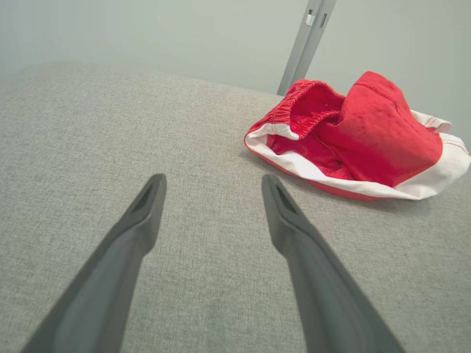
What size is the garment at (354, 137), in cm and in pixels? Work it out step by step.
Actual span: about 16.6 cm
Edges: (286, 94), (439, 191)
Apparent span = sqrt((439 - 286)^2 + (191 - 94)^2) = 181 px
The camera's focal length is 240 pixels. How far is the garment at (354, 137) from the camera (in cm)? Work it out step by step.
Depth = focal length * actual span / apparent span = 240 * 16.6 / 181 = 22.0 cm
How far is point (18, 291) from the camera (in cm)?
13.4
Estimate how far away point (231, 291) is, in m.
0.16
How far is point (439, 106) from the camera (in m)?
0.70
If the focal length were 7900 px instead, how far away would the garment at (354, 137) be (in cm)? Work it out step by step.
Depth = focal length * actual span / apparent span = 7900 * 16.6 / 181 = 724.5 cm
